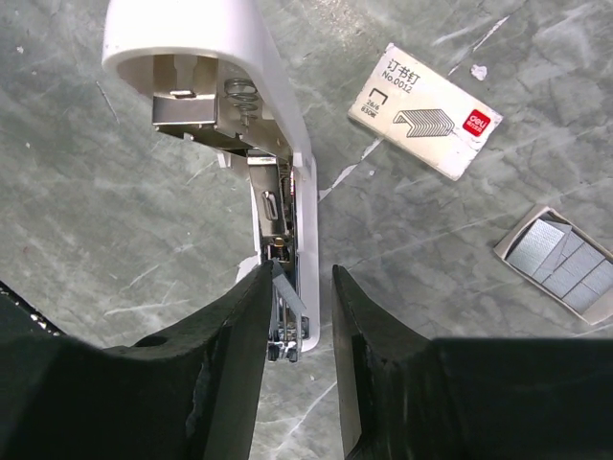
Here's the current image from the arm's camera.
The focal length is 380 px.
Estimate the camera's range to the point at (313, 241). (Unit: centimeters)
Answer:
17.6 cm
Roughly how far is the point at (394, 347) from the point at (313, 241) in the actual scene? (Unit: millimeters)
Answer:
106 mm
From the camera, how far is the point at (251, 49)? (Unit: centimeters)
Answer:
6.2 cm
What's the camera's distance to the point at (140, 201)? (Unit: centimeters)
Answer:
19.2 cm
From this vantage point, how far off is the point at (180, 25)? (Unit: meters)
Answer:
0.060 m
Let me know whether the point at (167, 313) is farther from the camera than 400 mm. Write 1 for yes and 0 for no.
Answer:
0
